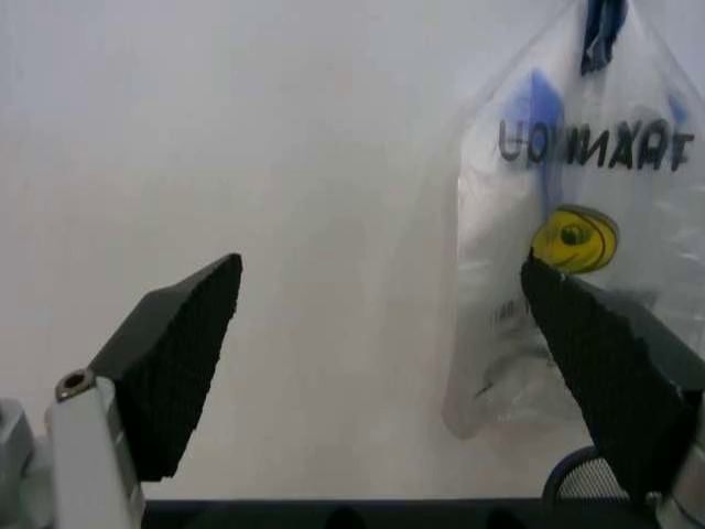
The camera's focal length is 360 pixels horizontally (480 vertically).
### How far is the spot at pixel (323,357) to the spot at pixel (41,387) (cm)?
36.7 centimetres.

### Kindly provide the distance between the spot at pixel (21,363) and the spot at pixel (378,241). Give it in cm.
46.5 centimetres.

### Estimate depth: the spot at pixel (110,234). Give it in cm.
41.6 centimetres.

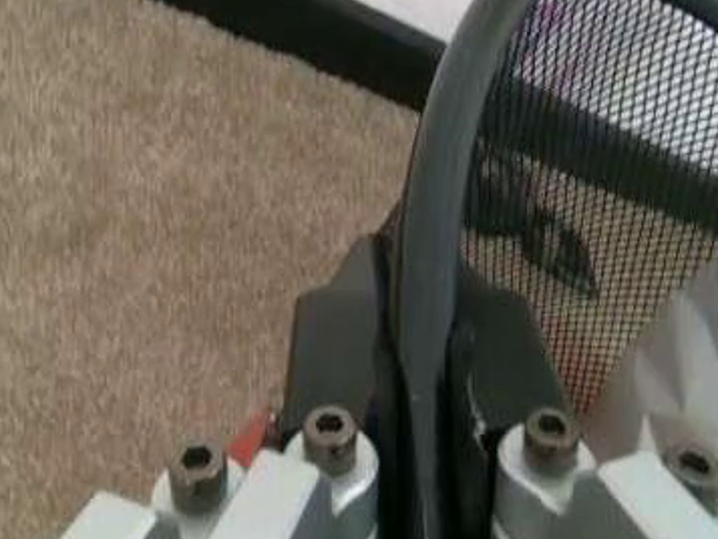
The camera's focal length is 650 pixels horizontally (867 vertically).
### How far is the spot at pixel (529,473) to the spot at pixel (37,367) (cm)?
27.8 centimetres.

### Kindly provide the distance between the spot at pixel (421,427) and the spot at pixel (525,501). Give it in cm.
2.2 centimetres.

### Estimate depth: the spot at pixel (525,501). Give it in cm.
8.6 centimetres.

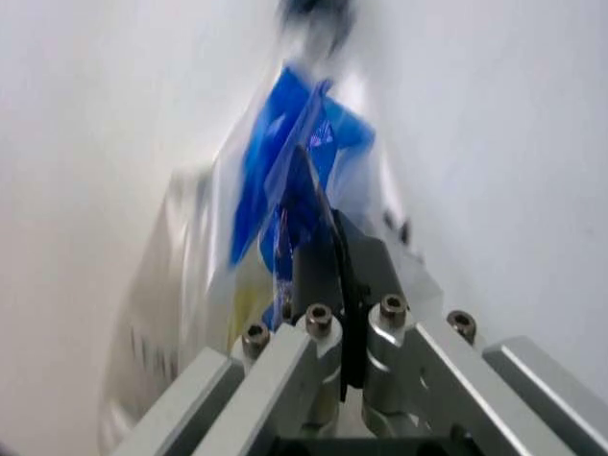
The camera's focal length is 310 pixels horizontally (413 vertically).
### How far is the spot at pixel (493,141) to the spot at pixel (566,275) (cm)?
9.3 centimetres.

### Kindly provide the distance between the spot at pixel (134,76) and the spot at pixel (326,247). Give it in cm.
30.8 centimetres.

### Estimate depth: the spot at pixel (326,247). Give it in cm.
11.9 centimetres.

